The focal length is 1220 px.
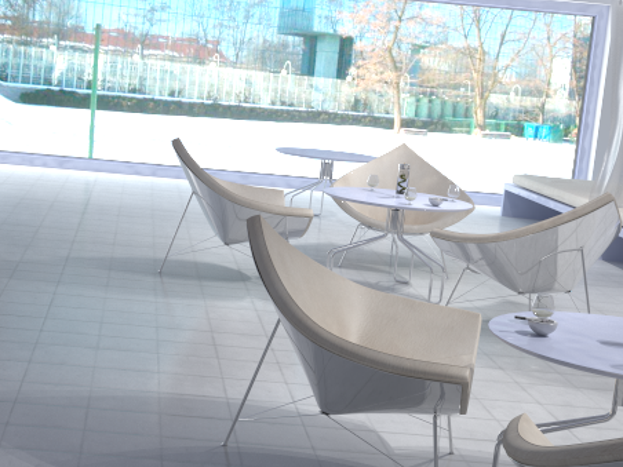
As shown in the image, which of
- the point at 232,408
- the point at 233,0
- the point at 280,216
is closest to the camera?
the point at 232,408

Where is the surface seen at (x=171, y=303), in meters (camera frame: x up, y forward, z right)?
(-0.35, 6.00, -0.69)

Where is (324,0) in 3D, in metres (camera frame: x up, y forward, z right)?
(2.51, 13.20, 0.14)

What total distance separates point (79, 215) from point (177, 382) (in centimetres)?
419

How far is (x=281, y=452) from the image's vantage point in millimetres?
3957

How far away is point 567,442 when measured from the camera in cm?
445

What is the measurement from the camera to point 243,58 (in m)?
13.2

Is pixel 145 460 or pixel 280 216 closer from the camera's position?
pixel 145 460

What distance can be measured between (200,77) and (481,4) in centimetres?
314

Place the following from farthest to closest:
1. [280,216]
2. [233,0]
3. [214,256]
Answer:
[233,0] → [214,256] → [280,216]

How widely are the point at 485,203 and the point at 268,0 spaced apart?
10.6 ft

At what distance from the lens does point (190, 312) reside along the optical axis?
231 inches

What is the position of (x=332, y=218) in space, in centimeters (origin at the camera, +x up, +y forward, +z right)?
(12, 991, 17)

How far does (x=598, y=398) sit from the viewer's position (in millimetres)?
5132

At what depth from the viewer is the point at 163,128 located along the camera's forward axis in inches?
519

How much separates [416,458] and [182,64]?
9.55 m

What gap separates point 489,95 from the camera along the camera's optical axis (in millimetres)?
13602

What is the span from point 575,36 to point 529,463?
11.6m

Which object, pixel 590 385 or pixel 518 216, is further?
pixel 518 216

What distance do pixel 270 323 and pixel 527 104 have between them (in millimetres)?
8450

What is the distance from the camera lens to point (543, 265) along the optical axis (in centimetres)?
605

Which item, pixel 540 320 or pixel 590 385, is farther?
pixel 590 385

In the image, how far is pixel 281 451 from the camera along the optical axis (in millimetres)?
3968
